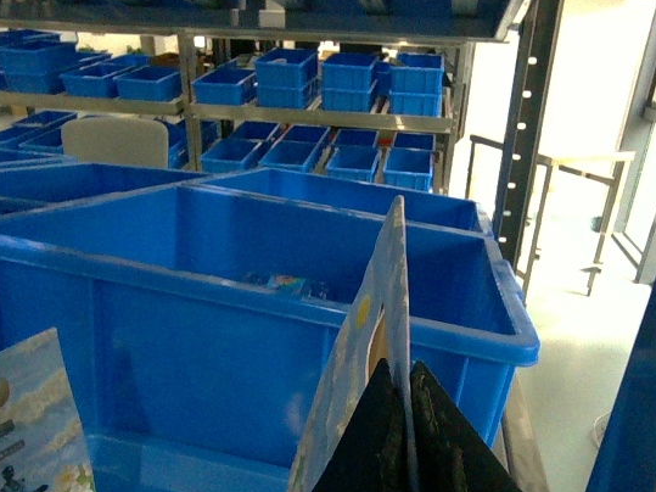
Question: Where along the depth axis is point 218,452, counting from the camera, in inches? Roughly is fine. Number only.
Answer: 16

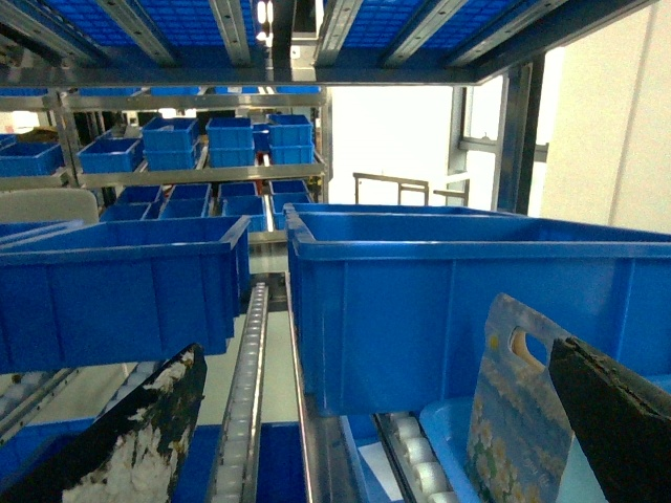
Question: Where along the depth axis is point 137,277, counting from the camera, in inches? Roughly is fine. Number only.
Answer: 22

